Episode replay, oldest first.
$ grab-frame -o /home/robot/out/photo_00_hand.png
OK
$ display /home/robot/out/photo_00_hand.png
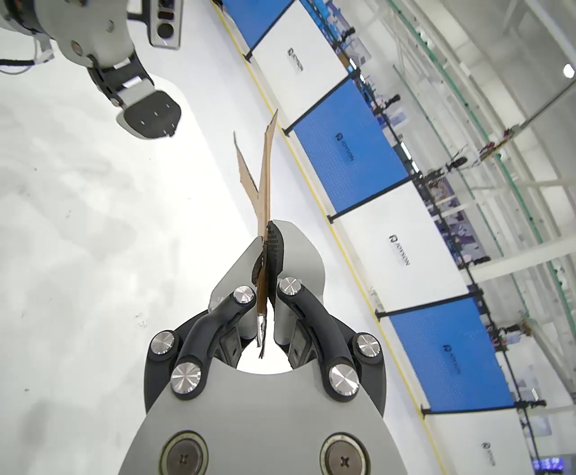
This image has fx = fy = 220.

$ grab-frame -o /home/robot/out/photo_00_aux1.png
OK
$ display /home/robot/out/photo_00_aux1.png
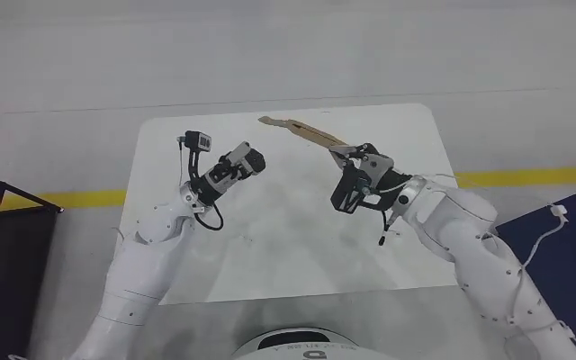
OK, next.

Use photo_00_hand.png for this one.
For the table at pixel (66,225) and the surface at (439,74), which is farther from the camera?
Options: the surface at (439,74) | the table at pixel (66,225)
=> the surface at (439,74)
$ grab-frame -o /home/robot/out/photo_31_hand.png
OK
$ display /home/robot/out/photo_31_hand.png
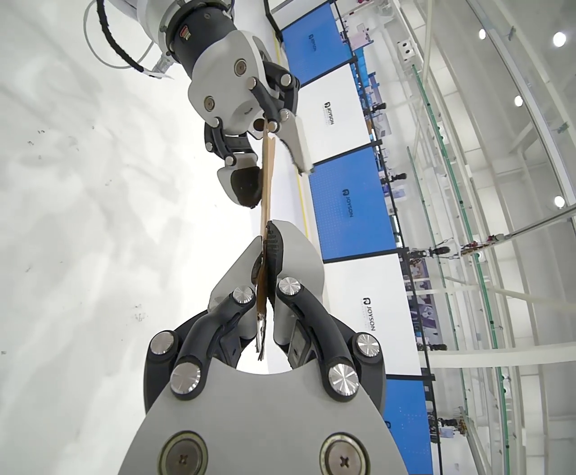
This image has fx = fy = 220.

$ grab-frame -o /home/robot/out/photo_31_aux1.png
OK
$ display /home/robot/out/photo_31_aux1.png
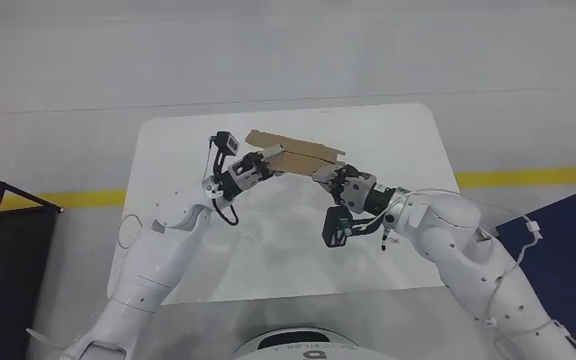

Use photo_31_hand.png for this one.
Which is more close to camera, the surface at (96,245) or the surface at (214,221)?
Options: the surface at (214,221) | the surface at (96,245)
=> the surface at (96,245)
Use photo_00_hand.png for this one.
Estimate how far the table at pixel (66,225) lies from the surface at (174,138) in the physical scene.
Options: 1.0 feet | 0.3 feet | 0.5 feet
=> 1.0 feet
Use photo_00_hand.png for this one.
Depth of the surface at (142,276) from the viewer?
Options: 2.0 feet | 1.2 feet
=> 1.2 feet
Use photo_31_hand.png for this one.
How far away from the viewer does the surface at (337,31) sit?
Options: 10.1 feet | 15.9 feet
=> 10.1 feet
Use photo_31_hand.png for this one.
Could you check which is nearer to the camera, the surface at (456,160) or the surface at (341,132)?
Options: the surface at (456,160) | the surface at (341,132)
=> the surface at (341,132)
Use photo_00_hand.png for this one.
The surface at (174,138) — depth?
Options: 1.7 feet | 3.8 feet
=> 1.7 feet
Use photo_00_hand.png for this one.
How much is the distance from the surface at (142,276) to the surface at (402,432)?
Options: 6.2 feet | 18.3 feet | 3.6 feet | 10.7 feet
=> 10.7 feet
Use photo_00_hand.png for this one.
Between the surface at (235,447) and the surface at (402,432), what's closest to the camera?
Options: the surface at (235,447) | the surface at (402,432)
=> the surface at (235,447)
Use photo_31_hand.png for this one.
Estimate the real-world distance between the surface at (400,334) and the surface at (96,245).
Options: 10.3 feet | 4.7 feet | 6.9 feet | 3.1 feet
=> 10.3 feet
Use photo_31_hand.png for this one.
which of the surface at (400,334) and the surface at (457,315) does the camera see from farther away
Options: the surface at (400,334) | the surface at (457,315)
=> the surface at (457,315)
